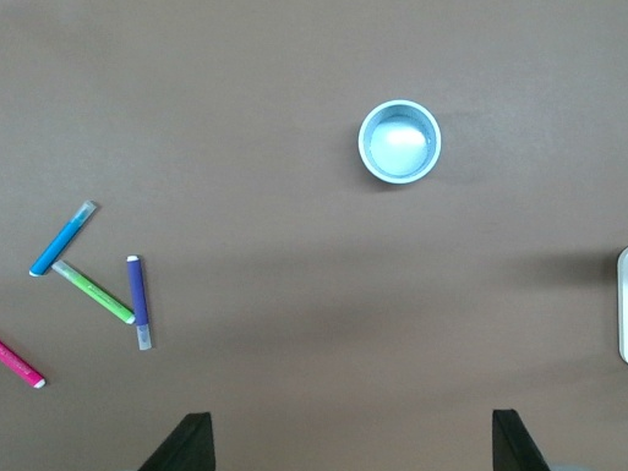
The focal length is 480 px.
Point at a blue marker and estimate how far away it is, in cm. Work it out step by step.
Position in the image: (132, 262)
Edge pixels: (132, 255), (146, 349)
Apparent span = sqrt((146 - 132)^2 + (349 - 255)^2) = 95 px
Actual span: about 13.3 cm
Distance = focal length * actual span / apparent span = 480 * 13.3 / 95 = 67.2 cm
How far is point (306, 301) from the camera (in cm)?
64.6
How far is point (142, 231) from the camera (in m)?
0.644
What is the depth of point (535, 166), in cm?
60.6
